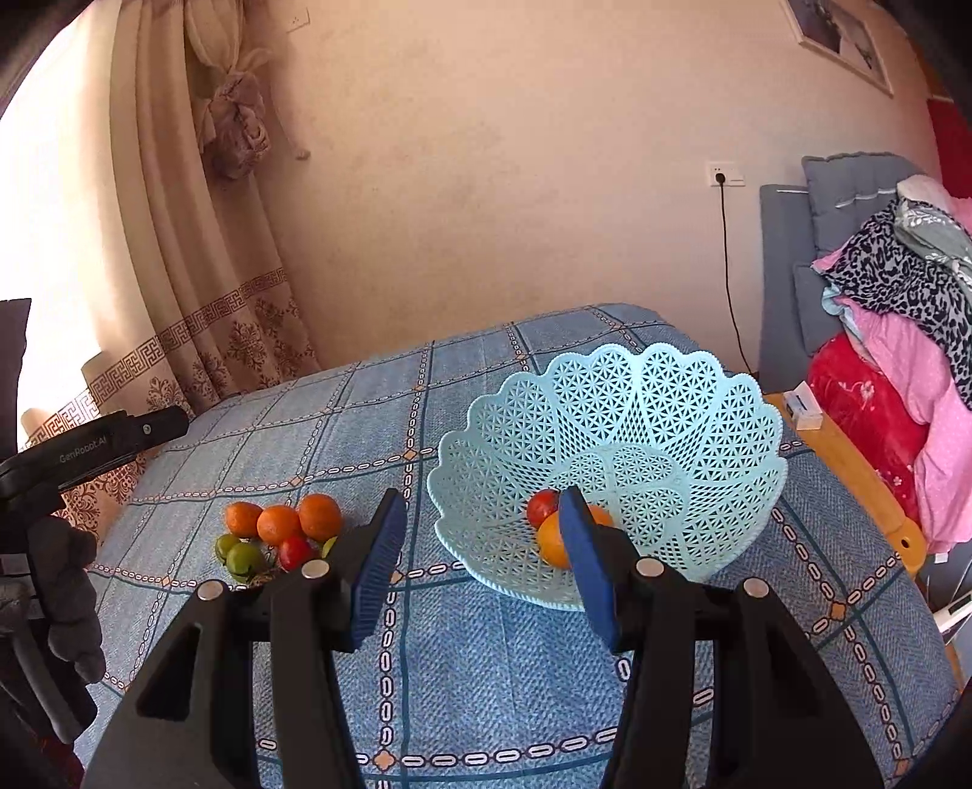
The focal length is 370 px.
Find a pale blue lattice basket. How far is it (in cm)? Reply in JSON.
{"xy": [666, 442], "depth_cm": 25.6}
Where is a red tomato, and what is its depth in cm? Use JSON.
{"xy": [541, 505], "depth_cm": 22.5}
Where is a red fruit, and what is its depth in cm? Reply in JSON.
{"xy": [295, 549], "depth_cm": 24.2}
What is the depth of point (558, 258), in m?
1.127
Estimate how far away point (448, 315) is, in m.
1.213
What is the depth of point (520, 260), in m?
1.127
